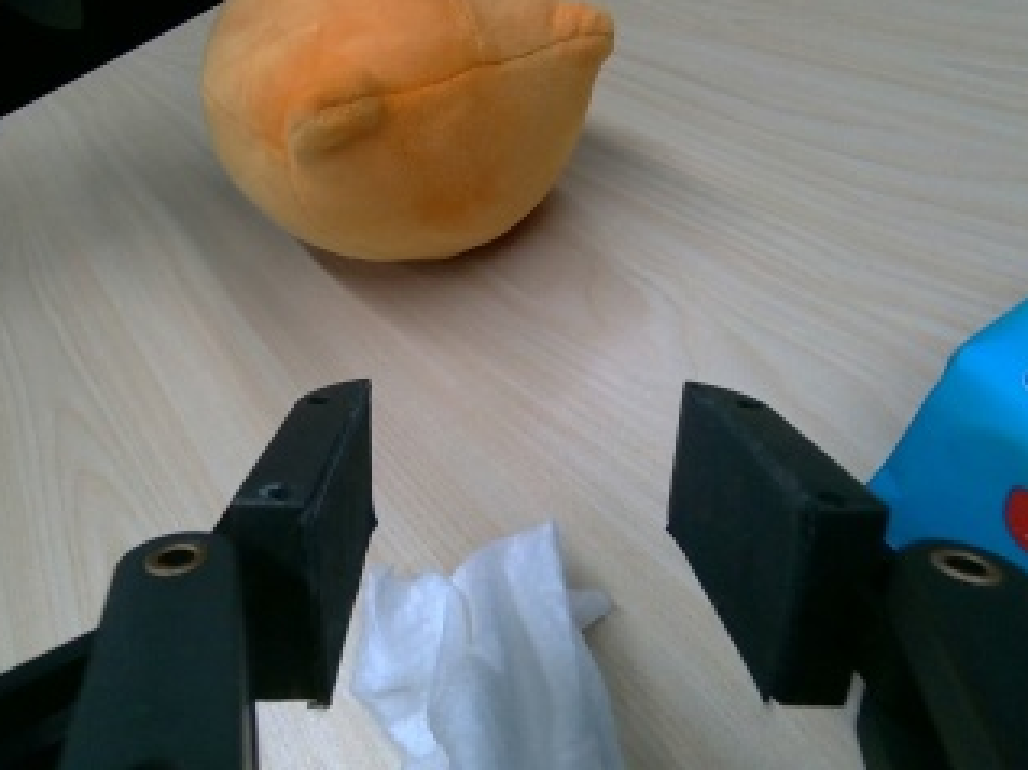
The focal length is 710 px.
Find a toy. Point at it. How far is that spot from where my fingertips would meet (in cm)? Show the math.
Where the fingertips would meet: at (510, 422), depth ≈ 11.2 cm
Toy: at (396, 101), depth ≈ 19.7 cm
Ahead = object depth - fingertip depth = 19.7 - 11.2 = 8.5 cm
Right of the fingertips ≈ -2.5 cm
Down from the fingertips ≈ -8.5 cm
Total distance = √(ahead² + right² + down²) = √(8.5² + (-2.5)² + (-8.5)²) = 12.3 cm
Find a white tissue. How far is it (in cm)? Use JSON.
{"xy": [476, 681], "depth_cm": 13.7}
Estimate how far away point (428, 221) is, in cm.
22.6
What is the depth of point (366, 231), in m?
0.228
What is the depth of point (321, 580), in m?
0.075
